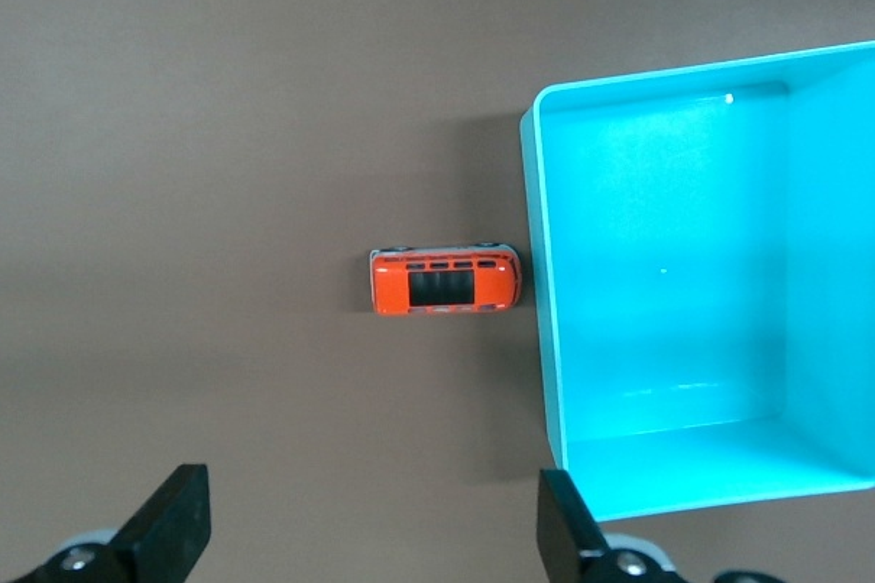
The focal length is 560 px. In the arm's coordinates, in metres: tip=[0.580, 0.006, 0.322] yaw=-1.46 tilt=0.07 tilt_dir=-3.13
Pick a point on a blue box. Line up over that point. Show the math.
Blue box: at (694, 290)
Going straight down, the gripper lands at: (399, 288)
Error right in the picture ~ 0.258 m
Error up in the picture ~ -0.018 m
Picture right, in the arm's axes = (cos(yaw), sin(yaw)) = (cos(-1.46), sin(-1.46)) = (0.111, -0.994)
Picture up, in the arm's axes = (-sin(yaw), cos(yaw)) = (0.994, 0.111)
Move = error right * picture right + error up * picture up = 0.258 * (0.111, -0.994) + (-0.018) * (0.994, 0.111) = (0.011, -0.258) m
Goal = tip + move = (0.580, 0.006) + (0.011, -0.258) = (0.591, -0.252) m
Length of the move = sqrt(0.011**2 + (-0.258)**2) = 0.258 m
Lined up to begin with (within 0.02 m)? 0.258 >= 0.02, so no
